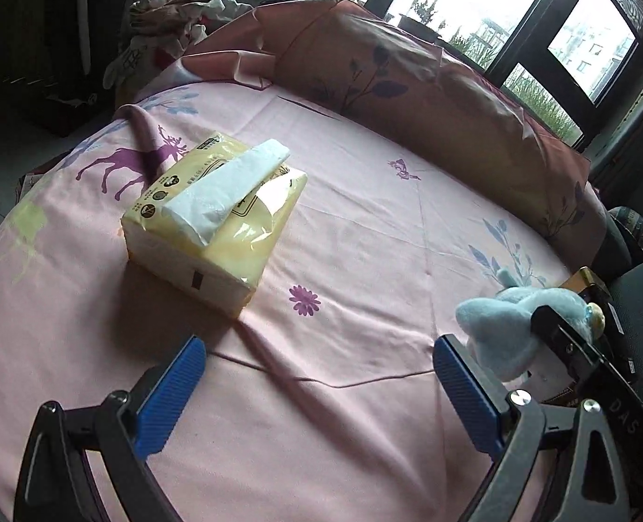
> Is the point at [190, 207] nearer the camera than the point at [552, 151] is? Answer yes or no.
yes
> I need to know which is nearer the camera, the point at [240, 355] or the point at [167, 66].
the point at [240, 355]
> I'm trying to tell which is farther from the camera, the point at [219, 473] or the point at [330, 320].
the point at [330, 320]
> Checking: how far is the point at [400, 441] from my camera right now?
171 millimetres
